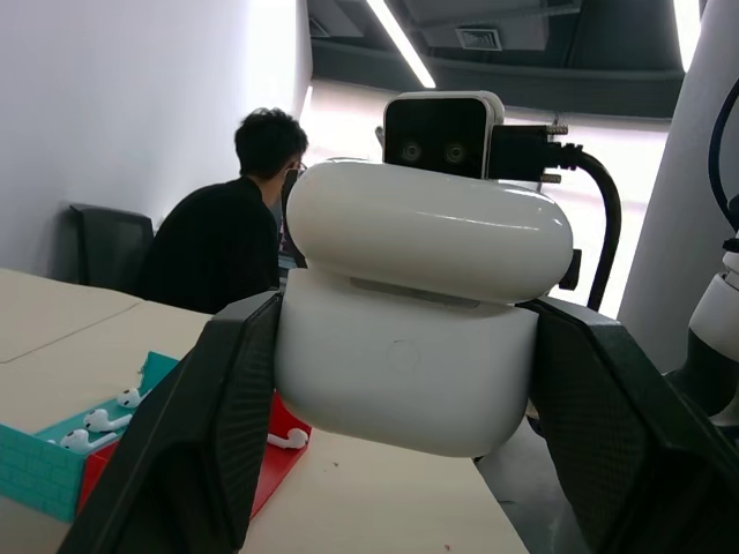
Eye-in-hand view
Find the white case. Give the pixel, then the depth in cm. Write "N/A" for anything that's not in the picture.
422,305, 8.6 centimeters
